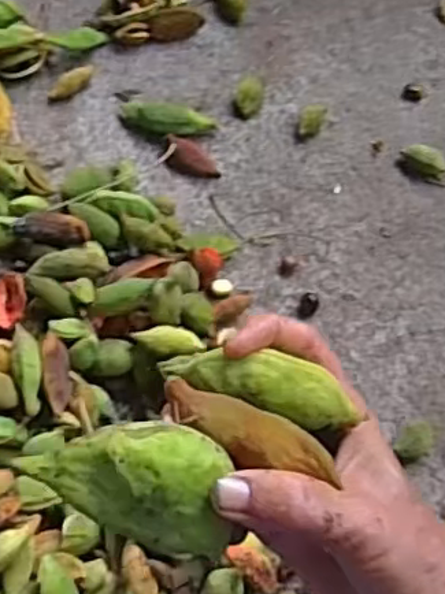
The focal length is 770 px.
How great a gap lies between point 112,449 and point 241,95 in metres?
0.750

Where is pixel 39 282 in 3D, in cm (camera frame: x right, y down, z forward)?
(-19.6, -1.6, 82.0)

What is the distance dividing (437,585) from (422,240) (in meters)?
0.628

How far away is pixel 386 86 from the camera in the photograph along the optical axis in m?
1.007

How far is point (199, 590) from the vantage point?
2.281 feet

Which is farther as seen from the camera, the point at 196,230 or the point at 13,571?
the point at 196,230

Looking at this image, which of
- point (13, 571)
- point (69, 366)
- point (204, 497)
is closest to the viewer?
point (204, 497)

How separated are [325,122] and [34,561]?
0.615m

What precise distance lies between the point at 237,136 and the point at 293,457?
2.308 ft

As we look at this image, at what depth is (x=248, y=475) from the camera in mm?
313

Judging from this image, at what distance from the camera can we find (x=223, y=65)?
1.012 meters

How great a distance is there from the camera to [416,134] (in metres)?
0.978

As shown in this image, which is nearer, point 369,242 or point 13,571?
point 13,571

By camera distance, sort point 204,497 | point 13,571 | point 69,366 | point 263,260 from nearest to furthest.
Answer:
point 204,497 → point 13,571 → point 69,366 → point 263,260

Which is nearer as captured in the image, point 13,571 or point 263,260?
point 13,571

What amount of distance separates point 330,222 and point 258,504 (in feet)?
2.114

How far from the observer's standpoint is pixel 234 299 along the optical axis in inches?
33.59

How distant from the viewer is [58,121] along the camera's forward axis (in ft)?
3.152

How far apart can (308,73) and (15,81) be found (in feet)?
1.260

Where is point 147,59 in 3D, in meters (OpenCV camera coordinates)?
(-0.101, -0.319, 1.012)

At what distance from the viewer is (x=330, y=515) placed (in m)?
0.308

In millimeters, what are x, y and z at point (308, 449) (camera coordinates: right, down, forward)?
(35, 62, 320)

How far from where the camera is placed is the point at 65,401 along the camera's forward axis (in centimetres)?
75.3
